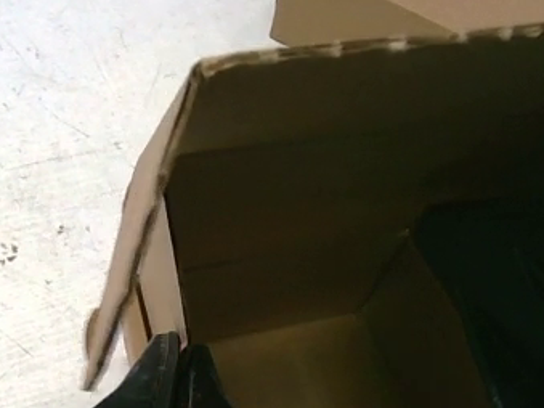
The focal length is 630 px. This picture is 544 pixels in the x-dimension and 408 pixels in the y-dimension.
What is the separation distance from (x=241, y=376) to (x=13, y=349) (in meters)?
0.095

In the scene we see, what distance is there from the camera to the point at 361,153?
0.511 ft

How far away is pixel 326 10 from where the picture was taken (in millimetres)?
360

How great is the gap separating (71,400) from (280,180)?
0.139m

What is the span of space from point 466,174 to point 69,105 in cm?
22.5

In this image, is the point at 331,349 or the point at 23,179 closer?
the point at 331,349

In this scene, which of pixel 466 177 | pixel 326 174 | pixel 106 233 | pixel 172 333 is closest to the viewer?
pixel 172 333

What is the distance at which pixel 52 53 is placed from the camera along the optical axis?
35.4cm

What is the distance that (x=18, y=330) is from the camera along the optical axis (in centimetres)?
25.0

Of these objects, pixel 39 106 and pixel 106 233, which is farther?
pixel 39 106

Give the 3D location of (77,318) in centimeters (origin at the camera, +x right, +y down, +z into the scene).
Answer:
(-8.2, 4.8, 25.8)

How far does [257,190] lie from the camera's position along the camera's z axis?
15.9cm

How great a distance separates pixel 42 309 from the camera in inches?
10.15

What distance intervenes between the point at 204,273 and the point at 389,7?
0.681ft

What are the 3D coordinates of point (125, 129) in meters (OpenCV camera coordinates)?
(-0.076, -0.038, 0.328)

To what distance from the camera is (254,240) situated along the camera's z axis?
0.184 meters

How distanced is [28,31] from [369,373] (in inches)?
10.50

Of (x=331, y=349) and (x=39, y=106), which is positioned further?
(x=39, y=106)

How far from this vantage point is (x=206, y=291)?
8.21 inches

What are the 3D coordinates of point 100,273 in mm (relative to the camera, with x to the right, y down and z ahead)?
(-76, 31, 274)

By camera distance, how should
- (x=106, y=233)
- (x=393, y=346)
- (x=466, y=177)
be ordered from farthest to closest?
(x=106, y=233) → (x=393, y=346) → (x=466, y=177)

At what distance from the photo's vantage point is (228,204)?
0.528ft

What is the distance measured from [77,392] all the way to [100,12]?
0.238 m
